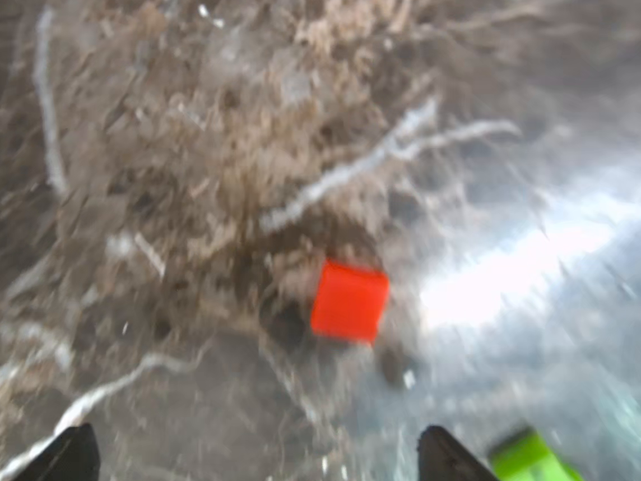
> the camera and point (245, 89) less than 10 cm apart?
Yes.
> what depth is point (285, 399) at
In centimeters, please. Digits only.
11.5
> Report the depth value at point (93, 415). In centimeters, please. Digits only.
11.6
> Tell me if point (237, 86) is nearer to the camera than 10 cm.
Yes.
> Does point (390, 288) fall at a range of less than 4 cm from the camera?
No.
